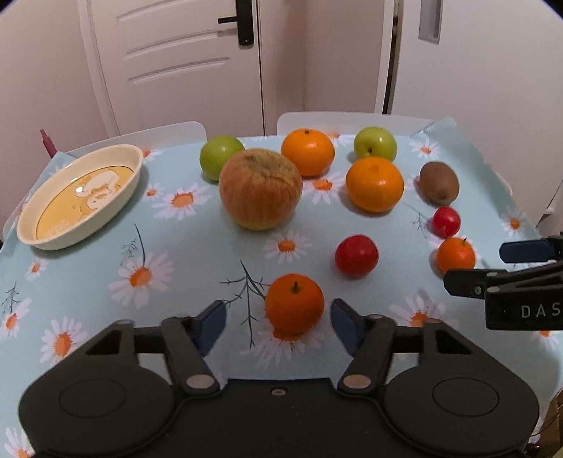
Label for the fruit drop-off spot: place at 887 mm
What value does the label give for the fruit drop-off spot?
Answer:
887 mm
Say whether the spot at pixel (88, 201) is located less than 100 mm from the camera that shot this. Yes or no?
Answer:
no
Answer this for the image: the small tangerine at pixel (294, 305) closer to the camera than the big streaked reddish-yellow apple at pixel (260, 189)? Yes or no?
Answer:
yes
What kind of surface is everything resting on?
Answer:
A table with a floral-patterned covering
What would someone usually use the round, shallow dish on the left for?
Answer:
It is normally used for holding or serving food.
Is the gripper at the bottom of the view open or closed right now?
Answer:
The gripper is open, with a gap between its two black fingers.
